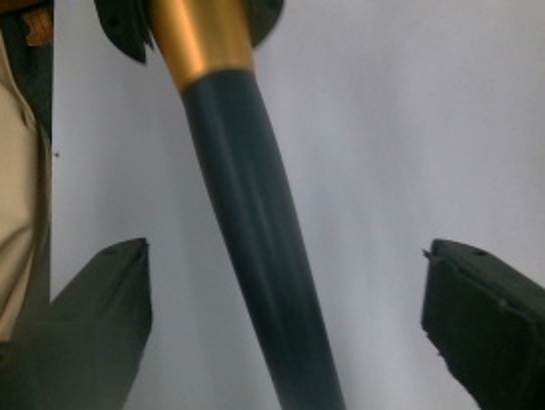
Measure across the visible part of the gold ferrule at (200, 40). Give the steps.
Physical size ≈ 1.9 cm
Endpoints: (159, 47), (248, 34)
Size in the image = √((248 − 159)² + (47 − 34)²) = 90 px
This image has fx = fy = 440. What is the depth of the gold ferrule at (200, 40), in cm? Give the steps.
Depth = focal length × physical size / size in the image = 440 × 1.9 / 90 = 9.3 cm
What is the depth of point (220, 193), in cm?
8.7
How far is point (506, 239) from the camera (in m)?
0.163
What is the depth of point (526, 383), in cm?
7.1
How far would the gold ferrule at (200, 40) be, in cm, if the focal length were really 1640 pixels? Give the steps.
Depth = focal length × physical size / size in the image = 1640 × 1.9 / 90 = 34.6 cm
